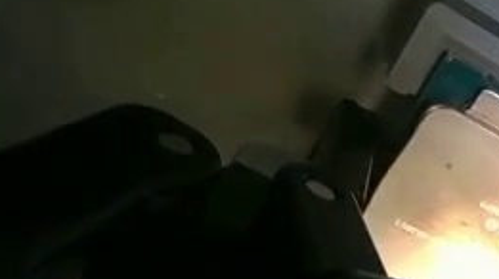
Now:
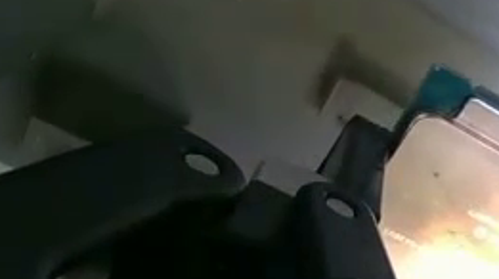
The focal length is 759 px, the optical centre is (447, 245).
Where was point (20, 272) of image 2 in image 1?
on the gripper
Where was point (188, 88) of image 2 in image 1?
hidden
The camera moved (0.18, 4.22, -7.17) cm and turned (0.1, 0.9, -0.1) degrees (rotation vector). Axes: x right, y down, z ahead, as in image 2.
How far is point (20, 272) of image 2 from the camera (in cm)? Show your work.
In image 1: it moves with the camera, so can't triangulate
Estimated depth ≈ 7.3 cm
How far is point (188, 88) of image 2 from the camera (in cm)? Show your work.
In image 1: hidden, so can't triangulate
Estimated depth ≈ 23.1 cm
